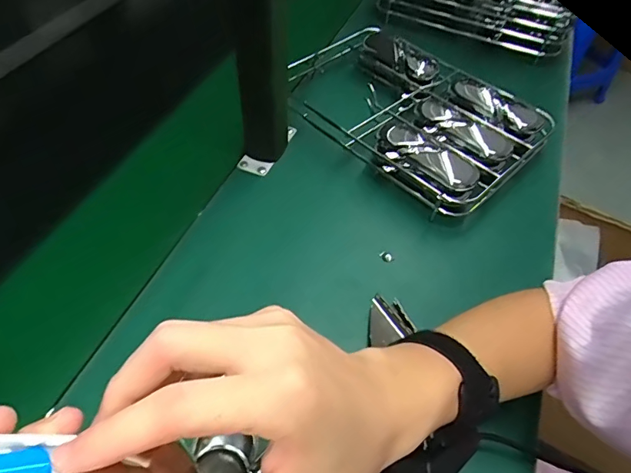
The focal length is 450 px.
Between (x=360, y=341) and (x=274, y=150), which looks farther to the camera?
(x=274, y=150)

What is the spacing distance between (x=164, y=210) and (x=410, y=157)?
423 millimetres

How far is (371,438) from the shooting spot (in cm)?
20.0

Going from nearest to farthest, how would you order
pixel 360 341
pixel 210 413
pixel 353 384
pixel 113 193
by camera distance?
pixel 210 413
pixel 353 384
pixel 360 341
pixel 113 193

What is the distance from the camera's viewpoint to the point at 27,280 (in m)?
0.713

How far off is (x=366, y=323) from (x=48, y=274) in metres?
0.556

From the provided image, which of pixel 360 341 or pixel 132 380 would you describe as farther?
pixel 360 341

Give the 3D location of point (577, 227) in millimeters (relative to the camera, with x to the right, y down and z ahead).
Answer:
(676, -23, 1158)

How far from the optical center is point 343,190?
1.817 feet

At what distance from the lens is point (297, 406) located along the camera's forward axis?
0.173 m

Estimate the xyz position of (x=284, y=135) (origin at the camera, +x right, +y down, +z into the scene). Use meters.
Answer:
(-0.039, -0.129, 0.575)

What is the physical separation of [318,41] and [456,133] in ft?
1.266

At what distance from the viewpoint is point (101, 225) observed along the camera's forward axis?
73.8 centimetres

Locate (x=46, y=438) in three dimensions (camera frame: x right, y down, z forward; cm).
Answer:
(-10.4, 7.8, 17.4)

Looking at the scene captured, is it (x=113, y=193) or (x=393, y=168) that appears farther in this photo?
(x=113, y=193)

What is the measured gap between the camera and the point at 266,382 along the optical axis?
16.9 centimetres

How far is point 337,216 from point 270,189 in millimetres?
91

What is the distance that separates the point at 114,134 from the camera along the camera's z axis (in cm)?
186.5

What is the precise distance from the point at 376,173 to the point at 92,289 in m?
0.517

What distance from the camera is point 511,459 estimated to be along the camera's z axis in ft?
1.216

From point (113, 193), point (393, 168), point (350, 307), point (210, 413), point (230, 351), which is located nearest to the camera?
point (210, 413)

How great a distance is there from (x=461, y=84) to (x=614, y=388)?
1.720 feet

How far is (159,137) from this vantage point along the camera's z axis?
2.359 feet
